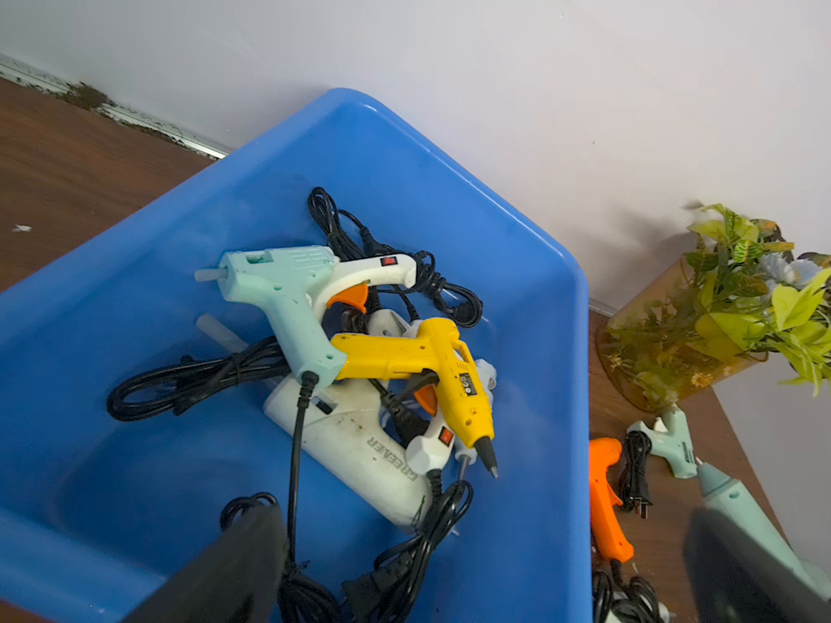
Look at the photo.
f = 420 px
To end up at the orange gun at column 616, row 548, should the yellow glue gun at column 435, row 351 be nudged left or right?
right
So in this frame, is the mint glue gun at column 289, row 280 off to the right or the left of the gripper?
left
Would the fingertips end up short of the mint glue gun at column 289, row 280 if the gripper moved forward exactly 500 mm?
No
In which vertical direction within the image would the gripper move away from the orange gun at column 616, row 548?
up
